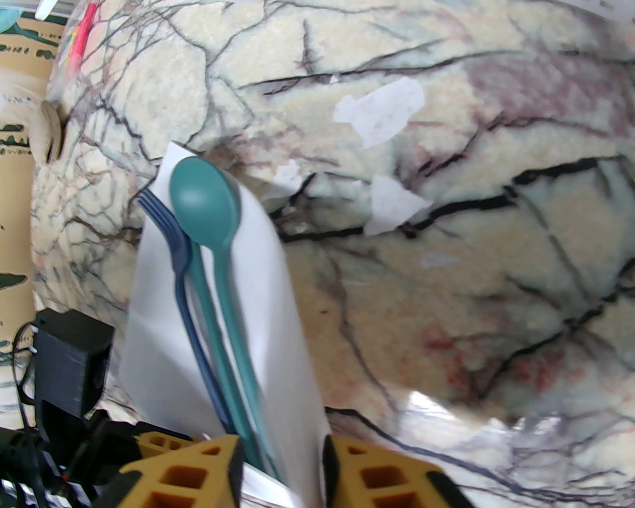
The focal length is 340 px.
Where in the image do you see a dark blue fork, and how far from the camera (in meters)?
[168, 233], 0.171 meters

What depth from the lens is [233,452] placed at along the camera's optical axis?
0.074 metres

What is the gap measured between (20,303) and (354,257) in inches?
26.59

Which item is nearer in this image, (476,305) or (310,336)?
(476,305)

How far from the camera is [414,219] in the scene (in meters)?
0.107

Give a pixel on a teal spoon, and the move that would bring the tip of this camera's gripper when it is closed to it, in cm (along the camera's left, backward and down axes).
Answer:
(205, 198), offset (3.7, -5.0, -7.4)

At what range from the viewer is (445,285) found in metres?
0.102

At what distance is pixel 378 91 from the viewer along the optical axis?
4.28 inches

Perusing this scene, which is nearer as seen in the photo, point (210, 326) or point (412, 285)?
point (412, 285)

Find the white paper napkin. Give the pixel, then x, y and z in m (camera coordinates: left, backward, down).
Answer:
(158, 347), at (0.084, -0.202, 0.059)

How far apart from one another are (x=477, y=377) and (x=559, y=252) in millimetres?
51

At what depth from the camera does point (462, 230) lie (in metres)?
0.097

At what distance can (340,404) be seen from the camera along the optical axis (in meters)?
0.129

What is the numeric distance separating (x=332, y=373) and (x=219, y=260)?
69 mm

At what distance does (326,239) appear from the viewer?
12.7 centimetres

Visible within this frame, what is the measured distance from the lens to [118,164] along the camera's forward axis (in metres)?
0.223

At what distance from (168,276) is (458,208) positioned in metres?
0.156

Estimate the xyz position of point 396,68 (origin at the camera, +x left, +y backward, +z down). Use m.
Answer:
(-0.041, -0.103, -0.070)

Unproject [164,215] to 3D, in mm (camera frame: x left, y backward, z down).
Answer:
(64, -167, -22)

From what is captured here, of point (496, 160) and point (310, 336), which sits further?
point (310, 336)
